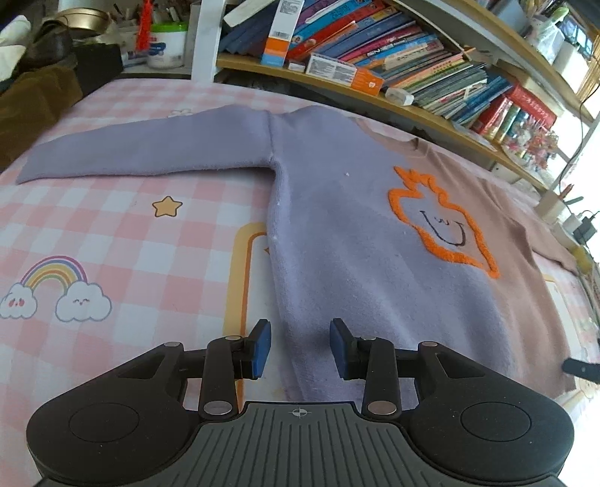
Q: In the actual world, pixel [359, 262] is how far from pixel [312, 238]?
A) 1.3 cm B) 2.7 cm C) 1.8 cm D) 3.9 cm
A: D
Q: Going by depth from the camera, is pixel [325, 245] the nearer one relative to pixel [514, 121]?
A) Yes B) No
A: A
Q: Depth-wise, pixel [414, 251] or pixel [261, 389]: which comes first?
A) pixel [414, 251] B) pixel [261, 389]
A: B
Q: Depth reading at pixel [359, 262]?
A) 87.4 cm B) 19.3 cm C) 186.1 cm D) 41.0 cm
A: B
